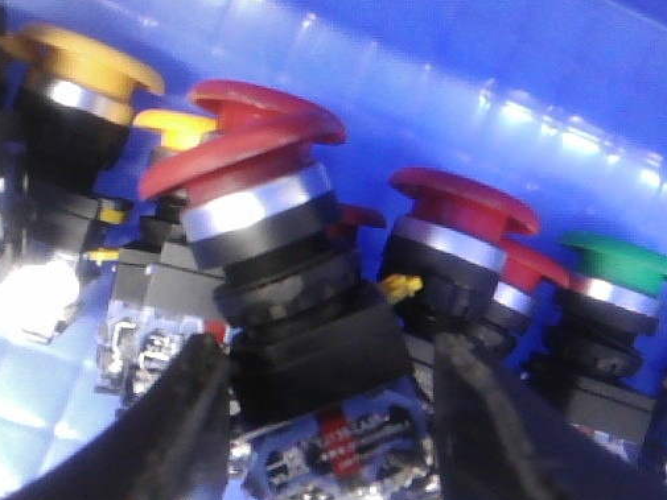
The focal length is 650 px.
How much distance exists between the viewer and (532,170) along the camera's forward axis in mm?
212

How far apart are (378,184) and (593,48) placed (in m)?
0.085

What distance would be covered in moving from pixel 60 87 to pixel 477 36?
0.127 metres

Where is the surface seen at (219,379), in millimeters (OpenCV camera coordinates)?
(-18, 21, 105)

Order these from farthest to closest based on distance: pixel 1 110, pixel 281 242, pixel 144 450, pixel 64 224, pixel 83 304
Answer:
pixel 83 304 > pixel 64 224 > pixel 1 110 > pixel 281 242 > pixel 144 450

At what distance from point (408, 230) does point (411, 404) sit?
50 millimetres

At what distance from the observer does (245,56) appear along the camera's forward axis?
199mm

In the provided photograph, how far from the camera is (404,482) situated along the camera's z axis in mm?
122

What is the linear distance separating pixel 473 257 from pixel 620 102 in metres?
0.102

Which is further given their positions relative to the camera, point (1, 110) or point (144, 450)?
point (1, 110)

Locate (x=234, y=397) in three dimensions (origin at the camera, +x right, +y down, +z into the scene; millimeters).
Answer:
(-18, 27, 119)

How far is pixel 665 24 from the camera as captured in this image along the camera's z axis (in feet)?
0.701

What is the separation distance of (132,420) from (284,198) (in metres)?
0.045

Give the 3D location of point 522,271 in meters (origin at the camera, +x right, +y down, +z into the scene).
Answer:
(0.051, 0.006, 0.177)

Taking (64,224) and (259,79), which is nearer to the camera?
(64,224)

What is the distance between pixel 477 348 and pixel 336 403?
0.027 meters

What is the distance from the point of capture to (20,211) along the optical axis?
0.148 meters

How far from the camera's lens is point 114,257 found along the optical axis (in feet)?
0.552

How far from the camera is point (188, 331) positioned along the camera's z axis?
0.464ft

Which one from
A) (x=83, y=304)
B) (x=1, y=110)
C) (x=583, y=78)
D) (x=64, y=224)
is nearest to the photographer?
(x=1, y=110)

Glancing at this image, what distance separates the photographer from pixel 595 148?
0.214 m

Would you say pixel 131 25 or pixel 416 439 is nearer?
pixel 416 439

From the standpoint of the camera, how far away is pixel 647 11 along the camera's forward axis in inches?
8.30
